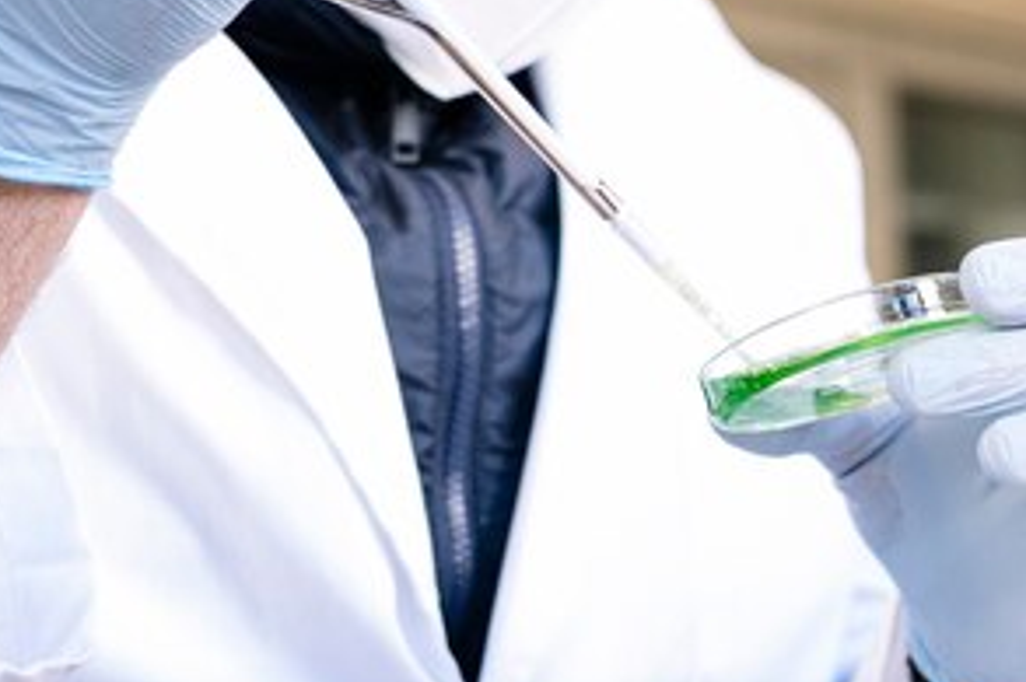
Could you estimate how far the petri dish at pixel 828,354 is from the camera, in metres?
approximately 1.102 m

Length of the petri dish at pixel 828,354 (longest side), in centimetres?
approximately 8.2 cm

